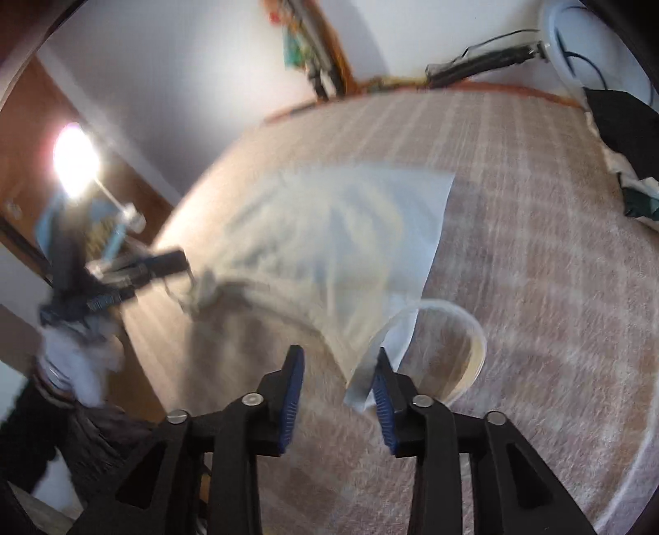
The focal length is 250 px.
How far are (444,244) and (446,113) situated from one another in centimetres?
18.3

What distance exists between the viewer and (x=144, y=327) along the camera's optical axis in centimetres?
30.8

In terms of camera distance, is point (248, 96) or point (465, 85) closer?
point (465, 85)

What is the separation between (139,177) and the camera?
1041 mm

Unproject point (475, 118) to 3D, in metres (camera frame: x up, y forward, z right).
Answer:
(0.175, 0.197, 0.151)

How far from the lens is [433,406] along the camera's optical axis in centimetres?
7.2

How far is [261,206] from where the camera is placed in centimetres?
27.4

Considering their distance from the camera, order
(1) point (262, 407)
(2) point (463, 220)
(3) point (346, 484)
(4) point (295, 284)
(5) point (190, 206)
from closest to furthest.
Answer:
(1) point (262, 407)
(3) point (346, 484)
(2) point (463, 220)
(4) point (295, 284)
(5) point (190, 206)

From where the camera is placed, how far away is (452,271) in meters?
0.144

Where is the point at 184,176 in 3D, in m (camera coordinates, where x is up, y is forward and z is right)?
(0.528, 1.029, -0.729)

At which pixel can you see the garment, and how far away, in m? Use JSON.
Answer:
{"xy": [350, 247], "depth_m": 0.184}

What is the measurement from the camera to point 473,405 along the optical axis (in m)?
0.104

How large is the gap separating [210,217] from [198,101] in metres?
0.523

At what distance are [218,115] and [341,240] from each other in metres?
0.687

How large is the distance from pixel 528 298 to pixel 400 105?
0.935 ft

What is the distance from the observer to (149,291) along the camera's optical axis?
0.351m

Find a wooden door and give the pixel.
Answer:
(37, 173)

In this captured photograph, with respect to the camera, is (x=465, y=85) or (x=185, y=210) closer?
(x=465, y=85)

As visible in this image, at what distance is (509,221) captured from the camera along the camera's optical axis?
0.139m
